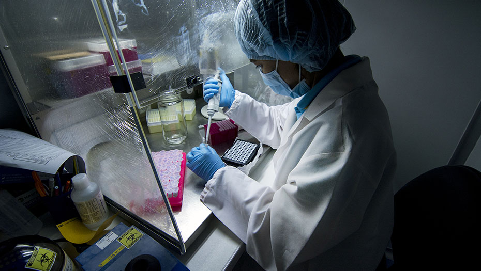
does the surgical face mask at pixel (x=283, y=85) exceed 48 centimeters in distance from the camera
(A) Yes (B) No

A

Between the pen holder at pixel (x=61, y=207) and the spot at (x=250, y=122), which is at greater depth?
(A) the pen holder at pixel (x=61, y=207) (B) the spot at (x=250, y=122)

B

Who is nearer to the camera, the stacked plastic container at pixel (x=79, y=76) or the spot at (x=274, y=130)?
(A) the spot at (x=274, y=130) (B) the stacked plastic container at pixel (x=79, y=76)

B

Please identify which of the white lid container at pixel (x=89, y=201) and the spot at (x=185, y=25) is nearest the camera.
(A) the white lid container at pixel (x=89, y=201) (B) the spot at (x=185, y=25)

A

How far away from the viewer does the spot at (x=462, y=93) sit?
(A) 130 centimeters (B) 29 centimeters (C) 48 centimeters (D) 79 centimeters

D

